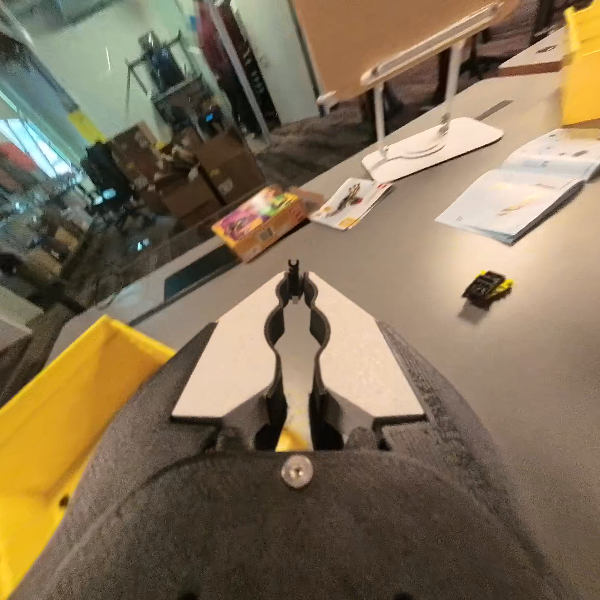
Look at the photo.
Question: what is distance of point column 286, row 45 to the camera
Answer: 336.8 cm

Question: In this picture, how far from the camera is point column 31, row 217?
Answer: 346.4 cm

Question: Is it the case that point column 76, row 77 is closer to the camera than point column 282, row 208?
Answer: No

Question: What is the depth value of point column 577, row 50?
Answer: 33.7 cm

